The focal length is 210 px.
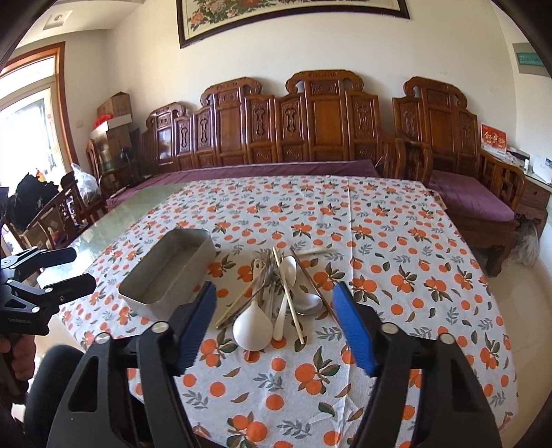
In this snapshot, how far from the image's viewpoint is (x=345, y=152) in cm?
126.3

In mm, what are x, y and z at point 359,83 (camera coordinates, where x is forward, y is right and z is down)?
(1045, 547, -968)

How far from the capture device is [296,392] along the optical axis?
0.200 meters

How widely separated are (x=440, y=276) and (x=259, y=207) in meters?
0.487

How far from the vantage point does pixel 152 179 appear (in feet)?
5.371

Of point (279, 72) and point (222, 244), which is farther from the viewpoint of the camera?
point (279, 72)

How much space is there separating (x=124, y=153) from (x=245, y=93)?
122.8 cm

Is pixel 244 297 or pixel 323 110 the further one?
pixel 323 110

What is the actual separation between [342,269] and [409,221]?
25.5 cm

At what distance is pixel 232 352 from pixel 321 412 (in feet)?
0.473

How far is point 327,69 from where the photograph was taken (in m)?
1.069

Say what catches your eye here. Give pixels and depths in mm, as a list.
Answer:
- smaller white spoon [288, 272]: 363 mm
- white ladle spoon [253, 327]: 260 mm
- orange-print cloth [396, 275]: 328 mm
- metal spoon [310, 303]: 296 mm

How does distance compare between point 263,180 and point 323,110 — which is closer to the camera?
point 263,180

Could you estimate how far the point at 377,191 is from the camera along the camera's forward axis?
0.612 meters

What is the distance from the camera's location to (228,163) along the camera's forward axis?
1.544 metres

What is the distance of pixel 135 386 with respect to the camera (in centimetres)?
19.7

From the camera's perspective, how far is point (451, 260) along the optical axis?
1.067ft

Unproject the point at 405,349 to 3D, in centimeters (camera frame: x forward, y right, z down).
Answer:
(6.0, 4.9, 4.4)
